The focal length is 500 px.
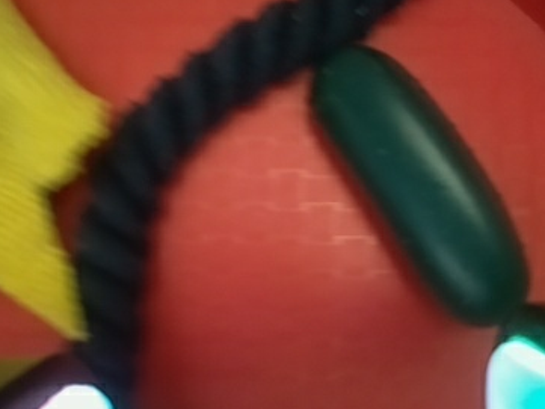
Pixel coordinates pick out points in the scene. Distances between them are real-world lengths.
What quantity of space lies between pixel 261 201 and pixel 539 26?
0.088 meters

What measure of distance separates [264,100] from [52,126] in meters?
0.050

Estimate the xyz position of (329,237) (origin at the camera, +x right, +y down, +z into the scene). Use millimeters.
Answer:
(14, 8, 122)

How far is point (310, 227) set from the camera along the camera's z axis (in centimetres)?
12.3

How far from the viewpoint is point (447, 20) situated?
128mm

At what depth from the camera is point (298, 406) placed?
11.9 cm

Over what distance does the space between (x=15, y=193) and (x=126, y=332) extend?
3.9 cm

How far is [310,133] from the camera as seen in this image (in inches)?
4.91

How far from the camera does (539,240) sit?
123mm

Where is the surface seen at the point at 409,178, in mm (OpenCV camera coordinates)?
(30, -6, 107)

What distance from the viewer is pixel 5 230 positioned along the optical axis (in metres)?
0.111

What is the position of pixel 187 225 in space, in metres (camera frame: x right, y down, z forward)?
(-0.021, 0.005, 0.124)

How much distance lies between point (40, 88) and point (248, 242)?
59 mm

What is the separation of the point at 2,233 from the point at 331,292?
0.076m

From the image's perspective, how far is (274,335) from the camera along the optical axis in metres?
0.121

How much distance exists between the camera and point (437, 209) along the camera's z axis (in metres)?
0.105

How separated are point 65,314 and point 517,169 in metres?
0.114

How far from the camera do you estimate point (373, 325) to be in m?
0.120
